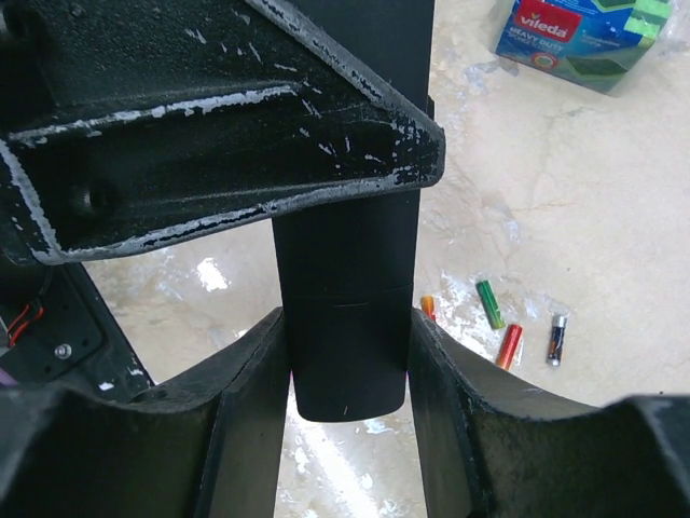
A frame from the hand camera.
<question>Looking at this photo, what's the depth of pixel x=609, y=141? (Unit: cm)</question>
<answer>39.6</answer>
<question>What's the distance to pixel x=46, y=218 from the camera position? (Unit: cm)</question>
<answer>7.3</answer>
<question>Pixel x=382, y=24 and pixel x=606, y=369: which is further from the camera?</question>
<answer>pixel x=606, y=369</answer>
<question>Checking: how far is the tabletop at pixel x=539, y=216 from my camera right now? (Unit: cm)</question>
<answer>38.6</answer>
<question>Give me the range from the camera to pixel x=198, y=241. (Unit: cm)</question>
<answer>40.1</answer>
<question>Pixel x=37, y=131 or pixel x=293, y=291: which one is farther away from the camera?</question>
<answer>pixel x=293, y=291</answer>
